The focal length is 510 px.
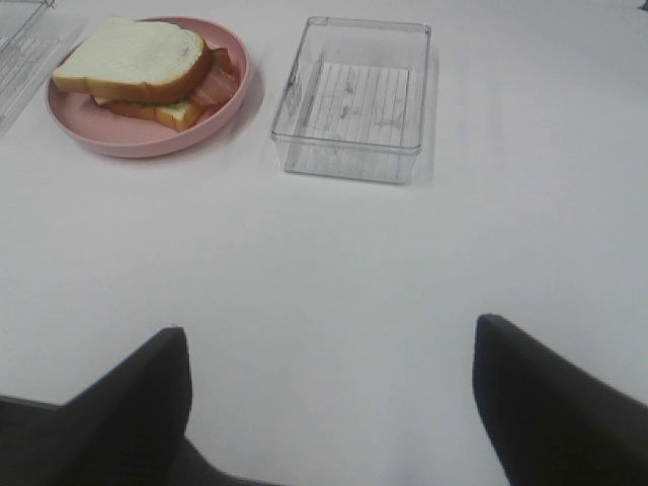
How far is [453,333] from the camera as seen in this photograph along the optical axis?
37.6 cm

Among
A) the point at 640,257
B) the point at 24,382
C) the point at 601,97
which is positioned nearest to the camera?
the point at 24,382

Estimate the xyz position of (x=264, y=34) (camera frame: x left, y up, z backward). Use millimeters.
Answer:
(70, 224, -600)

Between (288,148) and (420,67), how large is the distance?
0.20 metres

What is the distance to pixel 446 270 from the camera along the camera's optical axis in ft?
1.34

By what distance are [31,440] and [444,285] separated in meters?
0.36

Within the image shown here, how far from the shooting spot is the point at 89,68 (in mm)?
492

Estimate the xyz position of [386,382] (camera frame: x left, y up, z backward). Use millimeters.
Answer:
(-44, -110, -354)

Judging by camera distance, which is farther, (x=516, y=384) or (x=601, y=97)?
(x=601, y=97)

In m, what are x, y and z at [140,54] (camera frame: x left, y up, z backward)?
(0.182, 0.169, -0.506)

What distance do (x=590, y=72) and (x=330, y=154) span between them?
0.32 m

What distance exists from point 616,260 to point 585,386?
1.251 ft

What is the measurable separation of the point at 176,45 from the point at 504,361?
19.41 inches

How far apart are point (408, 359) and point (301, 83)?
0.31m

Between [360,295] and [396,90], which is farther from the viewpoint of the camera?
[396,90]

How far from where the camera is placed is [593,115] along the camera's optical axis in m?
0.52

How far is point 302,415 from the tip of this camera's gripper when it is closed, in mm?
241

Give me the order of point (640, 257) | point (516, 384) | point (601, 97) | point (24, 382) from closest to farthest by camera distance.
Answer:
point (516, 384) → point (24, 382) → point (640, 257) → point (601, 97)

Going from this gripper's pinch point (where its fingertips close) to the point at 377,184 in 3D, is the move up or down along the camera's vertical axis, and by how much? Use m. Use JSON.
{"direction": "up", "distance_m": 0.068}

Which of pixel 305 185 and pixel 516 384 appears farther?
pixel 305 185

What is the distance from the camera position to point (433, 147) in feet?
1.61

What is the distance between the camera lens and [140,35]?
520mm

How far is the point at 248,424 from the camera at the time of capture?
338 millimetres

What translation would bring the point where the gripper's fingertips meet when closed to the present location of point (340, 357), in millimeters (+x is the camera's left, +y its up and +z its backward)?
(-12, -65, -244)

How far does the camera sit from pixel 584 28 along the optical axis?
0.60 meters

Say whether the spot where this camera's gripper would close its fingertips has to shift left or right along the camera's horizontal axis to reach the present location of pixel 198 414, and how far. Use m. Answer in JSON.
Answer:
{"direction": "left", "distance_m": 0.084}

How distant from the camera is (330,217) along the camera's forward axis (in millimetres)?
442
